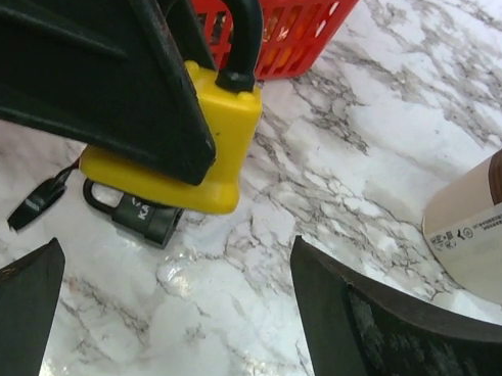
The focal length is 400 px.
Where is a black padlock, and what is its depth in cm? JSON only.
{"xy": [153, 220], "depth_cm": 32.1}
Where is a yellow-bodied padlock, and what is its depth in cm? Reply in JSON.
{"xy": [228, 94], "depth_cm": 10.3}
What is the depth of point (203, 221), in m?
0.352
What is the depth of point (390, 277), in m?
0.342
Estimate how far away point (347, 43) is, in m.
0.434
